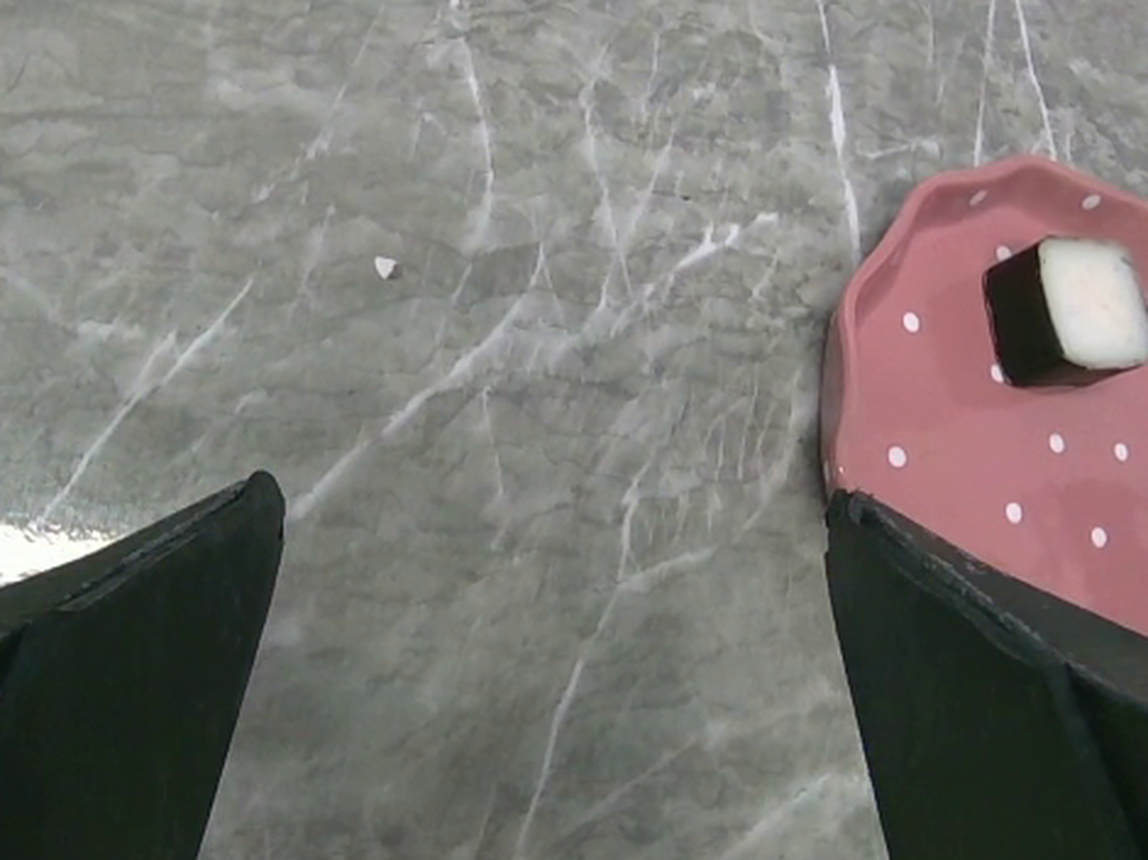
Q1. Can you tell whether the food is broader than 3 cm?
A1. Yes.

Q2. Let me know the depth of the pink dotted plate. (Unit: cm) A rough figure will do. Just the number.
A2. 31

